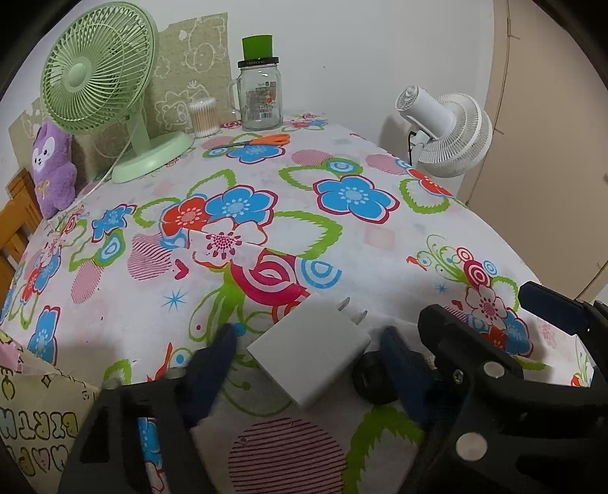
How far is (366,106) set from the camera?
0.543 meters

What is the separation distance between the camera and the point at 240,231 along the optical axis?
184mm

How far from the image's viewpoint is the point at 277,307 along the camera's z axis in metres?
0.138

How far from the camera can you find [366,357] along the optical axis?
114mm

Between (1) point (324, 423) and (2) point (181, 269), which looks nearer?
(1) point (324, 423)

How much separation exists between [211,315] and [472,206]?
4.149ft

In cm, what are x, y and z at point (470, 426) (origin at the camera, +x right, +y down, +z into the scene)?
(3.7, 3.6, 3.3)

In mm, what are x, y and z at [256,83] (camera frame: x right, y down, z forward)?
(-85, -308, 300)

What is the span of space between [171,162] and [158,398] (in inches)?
14.43

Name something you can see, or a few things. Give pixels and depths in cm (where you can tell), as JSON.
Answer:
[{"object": "white plug-in charger", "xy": [310, 357], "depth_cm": 9.6}, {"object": "purple plush", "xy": [51, 167]}, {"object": "flowered tablecloth", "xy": [342, 236], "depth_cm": 17.9}, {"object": "cotton-swab tub", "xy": [205, 115], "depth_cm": 34.8}, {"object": "green desk fan", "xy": [99, 72]}, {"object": "green cap", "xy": [258, 47]}]

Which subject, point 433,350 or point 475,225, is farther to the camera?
point 475,225

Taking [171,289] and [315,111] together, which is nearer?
[171,289]

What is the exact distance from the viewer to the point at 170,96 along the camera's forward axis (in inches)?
13.07

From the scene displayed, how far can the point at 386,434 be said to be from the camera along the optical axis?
3.53 inches

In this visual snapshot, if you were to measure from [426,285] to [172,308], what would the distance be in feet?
0.573

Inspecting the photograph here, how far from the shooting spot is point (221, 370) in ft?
0.288

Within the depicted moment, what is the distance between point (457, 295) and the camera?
0.465 feet

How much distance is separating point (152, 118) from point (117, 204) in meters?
0.266
